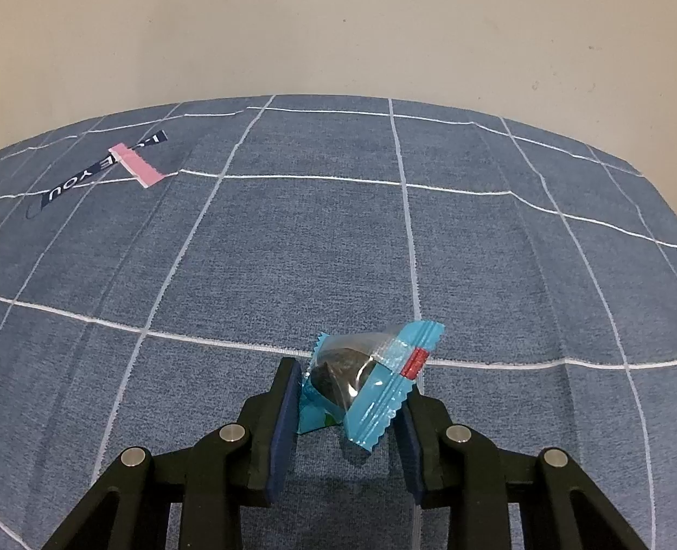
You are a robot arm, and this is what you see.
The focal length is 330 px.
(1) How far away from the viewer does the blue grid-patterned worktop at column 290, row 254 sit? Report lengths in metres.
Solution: approx. 0.171 metres
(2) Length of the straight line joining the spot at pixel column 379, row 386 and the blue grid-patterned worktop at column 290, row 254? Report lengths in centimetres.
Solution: approx. 9.8 centimetres
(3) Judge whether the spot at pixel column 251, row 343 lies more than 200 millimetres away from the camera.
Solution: no
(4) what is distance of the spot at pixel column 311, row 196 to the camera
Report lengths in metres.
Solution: approx. 0.203 metres
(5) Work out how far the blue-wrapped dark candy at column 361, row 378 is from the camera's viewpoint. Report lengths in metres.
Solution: approx. 0.094 metres
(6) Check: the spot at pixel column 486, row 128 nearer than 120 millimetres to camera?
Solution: no
